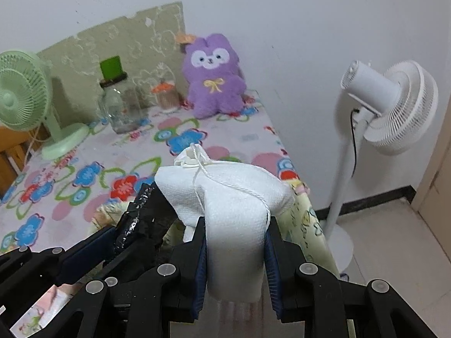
> If the image were flipped left-to-right, on which side of the purple plush bunny would the white floor fan be, left or right?
Left
> If a vertical crop line were drawn between the purple plush bunny and the white floor fan, which side, left or right, should you keep to retain the purple plush bunny?
Left
